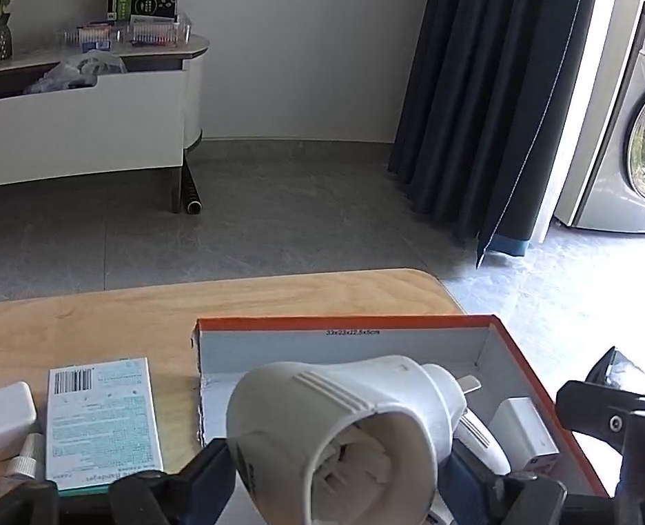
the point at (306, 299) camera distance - 44.3 centimeters
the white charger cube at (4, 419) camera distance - 25.7 centimeters
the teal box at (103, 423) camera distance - 26.6 centimeters
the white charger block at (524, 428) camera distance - 29.1 centimeters
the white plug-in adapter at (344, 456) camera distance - 12.1 centimeters
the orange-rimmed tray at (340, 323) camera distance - 35.1 centimeters
